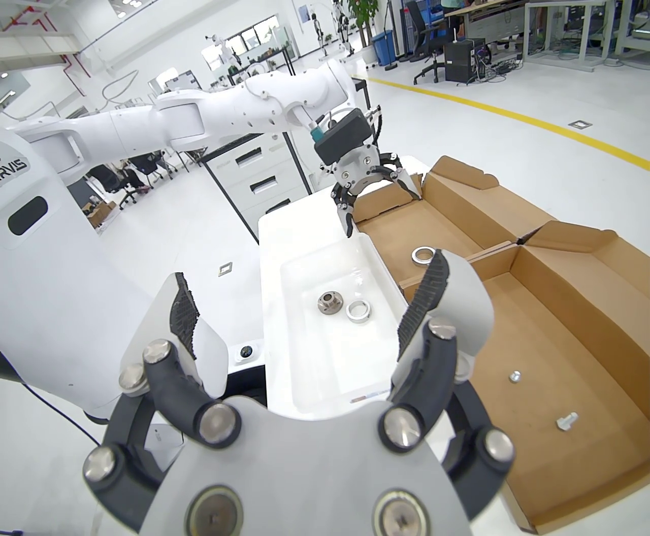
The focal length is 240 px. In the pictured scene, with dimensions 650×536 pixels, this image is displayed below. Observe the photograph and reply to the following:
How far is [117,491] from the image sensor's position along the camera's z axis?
5.1cm

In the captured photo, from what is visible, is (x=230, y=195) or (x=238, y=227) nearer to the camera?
(x=230, y=195)

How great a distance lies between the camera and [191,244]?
250.0cm

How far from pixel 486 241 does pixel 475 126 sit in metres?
2.323

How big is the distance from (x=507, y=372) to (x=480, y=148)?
2169 mm

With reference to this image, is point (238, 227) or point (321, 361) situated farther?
point (238, 227)

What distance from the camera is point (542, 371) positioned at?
1.036ft

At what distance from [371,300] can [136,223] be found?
433.0 cm

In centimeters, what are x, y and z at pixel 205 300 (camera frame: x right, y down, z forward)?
(-77.8, 29.5, 178.5)

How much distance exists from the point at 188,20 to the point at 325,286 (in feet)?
22.455

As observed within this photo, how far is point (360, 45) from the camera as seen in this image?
520.0 cm

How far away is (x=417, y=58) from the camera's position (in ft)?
13.962

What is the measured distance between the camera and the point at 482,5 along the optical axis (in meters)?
2.592

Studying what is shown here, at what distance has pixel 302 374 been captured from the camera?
435 millimetres

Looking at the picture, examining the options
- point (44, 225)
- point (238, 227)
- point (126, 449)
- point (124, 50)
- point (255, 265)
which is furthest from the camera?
point (124, 50)

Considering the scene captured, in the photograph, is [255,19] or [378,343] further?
[255,19]

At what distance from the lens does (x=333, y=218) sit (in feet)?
2.449

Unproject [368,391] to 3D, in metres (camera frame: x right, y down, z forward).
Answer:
(0.085, 0.200, 0.365)

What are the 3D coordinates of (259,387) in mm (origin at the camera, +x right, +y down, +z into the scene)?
(-192, 466, 891)

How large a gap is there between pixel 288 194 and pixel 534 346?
3.451 feet

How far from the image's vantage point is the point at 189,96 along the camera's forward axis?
1.339 feet

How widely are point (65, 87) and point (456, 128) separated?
24.456 feet

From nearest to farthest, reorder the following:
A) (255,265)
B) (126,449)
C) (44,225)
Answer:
(126,449) → (44,225) → (255,265)
